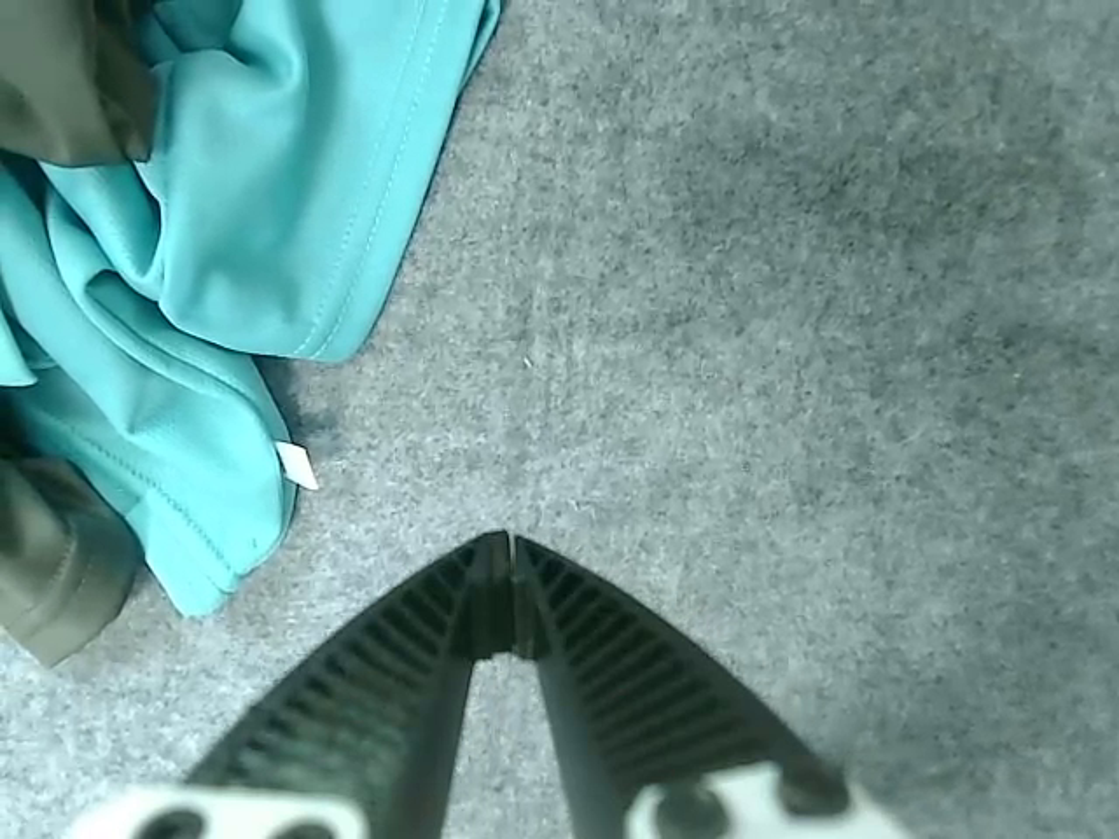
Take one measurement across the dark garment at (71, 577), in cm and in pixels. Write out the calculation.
Actual size ≈ 5.8 cm
Endpoints: (71, 464), (71, 654)
Size in the image = 654 − 464 = 190 px
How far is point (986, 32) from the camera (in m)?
0.20
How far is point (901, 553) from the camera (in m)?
0.23
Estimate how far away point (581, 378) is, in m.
0.23
